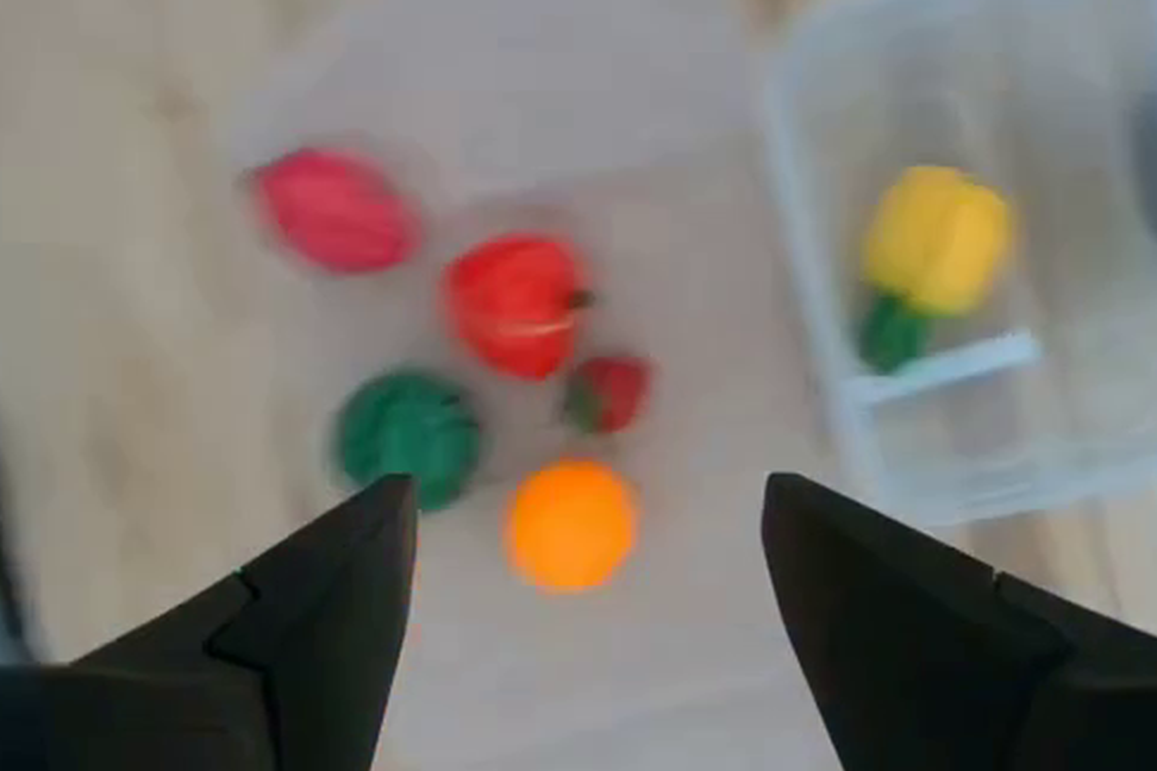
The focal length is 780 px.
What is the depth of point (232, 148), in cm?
36.0
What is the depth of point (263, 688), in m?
0.057
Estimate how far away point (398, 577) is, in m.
0.093
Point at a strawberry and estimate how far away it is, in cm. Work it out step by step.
Location: (605, 391)
Endpoints: (567, 393), (646, 393)
Size in pixels = 646 - 567 = 79 px
Actual size ~ 3.4 cm
Distance from the camera = focal length * actual size / size in pixels = 780 * 3.4 / 79 = 33.6 cm
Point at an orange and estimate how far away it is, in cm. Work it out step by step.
Location: (572, 524)
Endpoints: (505, 523), (636, 523)
Size in pixels = 636 - 505 = 131 px
Actual size ~ 5.4 cm
Distance from the camera = focal length * actual size / size in pixels = 780 * 5.4 / 131 = 32.2 cm
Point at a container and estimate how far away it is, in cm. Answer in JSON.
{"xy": [1108, 424], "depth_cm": 32.0}
